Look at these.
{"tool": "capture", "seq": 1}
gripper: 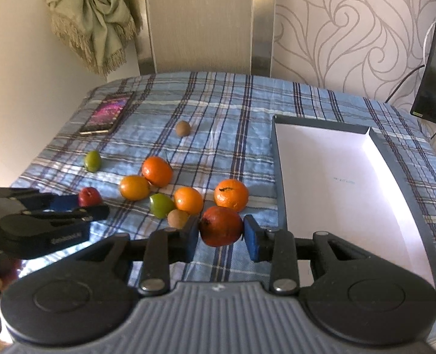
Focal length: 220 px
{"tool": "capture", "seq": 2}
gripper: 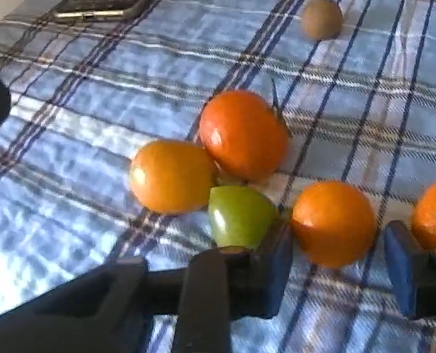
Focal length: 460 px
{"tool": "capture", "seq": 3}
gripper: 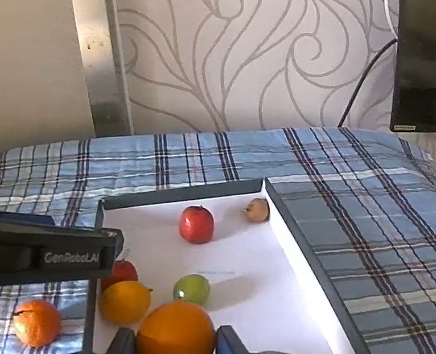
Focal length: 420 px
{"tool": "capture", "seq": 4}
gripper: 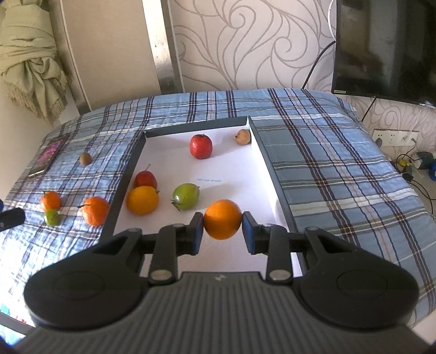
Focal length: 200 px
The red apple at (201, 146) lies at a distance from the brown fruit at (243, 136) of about 0.067 m.
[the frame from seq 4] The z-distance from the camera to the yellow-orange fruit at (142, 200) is 0.213 m.
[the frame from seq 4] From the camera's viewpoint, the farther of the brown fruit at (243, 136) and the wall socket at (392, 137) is the wall socket.
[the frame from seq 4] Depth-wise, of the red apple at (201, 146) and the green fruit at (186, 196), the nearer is the green fruit.
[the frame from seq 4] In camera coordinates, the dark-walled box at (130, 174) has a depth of 0.244 m.
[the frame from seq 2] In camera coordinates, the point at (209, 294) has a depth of 0.081 m.
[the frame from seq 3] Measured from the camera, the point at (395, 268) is 0.364 m away.
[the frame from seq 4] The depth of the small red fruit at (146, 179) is 0.236 m.
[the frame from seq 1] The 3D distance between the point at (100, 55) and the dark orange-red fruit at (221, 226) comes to 0.570 m.
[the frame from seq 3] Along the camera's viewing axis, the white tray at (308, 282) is 0.328 m out.
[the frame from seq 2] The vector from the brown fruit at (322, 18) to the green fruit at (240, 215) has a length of 0.144 m.
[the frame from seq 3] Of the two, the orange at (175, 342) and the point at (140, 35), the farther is the point at (140, 35).
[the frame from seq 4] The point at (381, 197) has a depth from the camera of 0.204 m.
